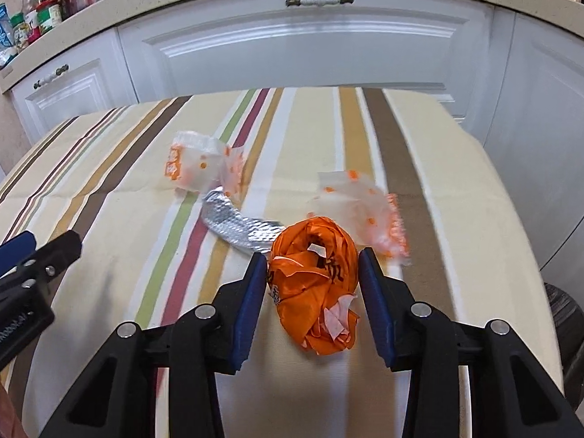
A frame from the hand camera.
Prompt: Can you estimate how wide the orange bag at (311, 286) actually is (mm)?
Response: 37 mm.

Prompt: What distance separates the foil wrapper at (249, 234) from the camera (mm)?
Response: 163 mm.

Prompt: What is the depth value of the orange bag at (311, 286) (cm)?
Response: 10.4 cm.

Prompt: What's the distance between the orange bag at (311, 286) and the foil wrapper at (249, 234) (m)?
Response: 0.071 m.

